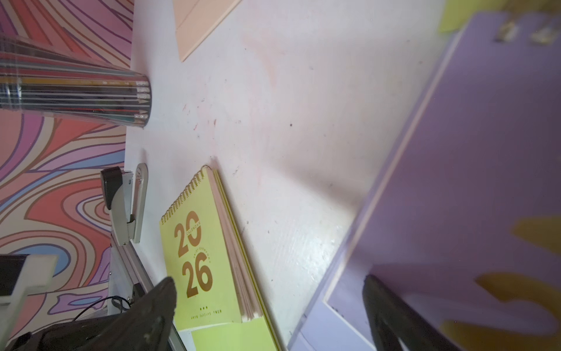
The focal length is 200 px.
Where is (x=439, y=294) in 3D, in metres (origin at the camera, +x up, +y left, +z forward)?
(-0.043, -0.065, 0.076)

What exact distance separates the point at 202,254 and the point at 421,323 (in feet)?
0.628

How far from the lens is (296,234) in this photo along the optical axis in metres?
0.152

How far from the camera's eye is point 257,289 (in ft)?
0.580

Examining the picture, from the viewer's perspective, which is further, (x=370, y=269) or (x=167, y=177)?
(x=167, y=177)

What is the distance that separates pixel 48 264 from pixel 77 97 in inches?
7.74

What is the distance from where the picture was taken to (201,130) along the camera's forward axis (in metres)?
0.231

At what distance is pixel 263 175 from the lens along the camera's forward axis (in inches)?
6.75

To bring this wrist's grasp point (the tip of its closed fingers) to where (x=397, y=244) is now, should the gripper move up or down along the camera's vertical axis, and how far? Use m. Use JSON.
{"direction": "up", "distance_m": 0.023}

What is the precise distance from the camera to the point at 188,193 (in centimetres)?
22.9

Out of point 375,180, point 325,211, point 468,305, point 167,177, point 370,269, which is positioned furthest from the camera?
point 167,177

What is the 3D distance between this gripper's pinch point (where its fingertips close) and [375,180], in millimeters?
79

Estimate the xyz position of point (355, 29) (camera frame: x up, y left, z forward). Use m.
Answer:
(0.082, -0.050, 0.118)

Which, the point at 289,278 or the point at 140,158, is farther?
the point at 140,158

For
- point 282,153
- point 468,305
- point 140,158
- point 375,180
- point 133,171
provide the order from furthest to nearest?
point 133,171 → point 140,158 → point 282,153 → point 375,180 → point 468,305

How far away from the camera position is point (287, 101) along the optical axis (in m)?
0.152

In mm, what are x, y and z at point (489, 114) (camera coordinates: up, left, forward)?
(19, -74, 66)

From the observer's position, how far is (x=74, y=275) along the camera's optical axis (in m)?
0.501

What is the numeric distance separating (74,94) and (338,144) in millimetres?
341

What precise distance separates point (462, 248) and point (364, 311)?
50mm

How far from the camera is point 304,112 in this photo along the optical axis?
14.3cm

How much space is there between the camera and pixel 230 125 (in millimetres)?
197

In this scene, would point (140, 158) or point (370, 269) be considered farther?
point (140, 158)

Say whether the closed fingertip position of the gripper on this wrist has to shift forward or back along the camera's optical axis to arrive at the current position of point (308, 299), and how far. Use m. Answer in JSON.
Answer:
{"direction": "forward", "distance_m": 0.051}

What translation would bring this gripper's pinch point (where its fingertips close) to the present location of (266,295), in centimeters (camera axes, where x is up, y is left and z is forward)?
(-5.1, 0.5, 8.3)

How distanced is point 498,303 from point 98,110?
0.416 meters
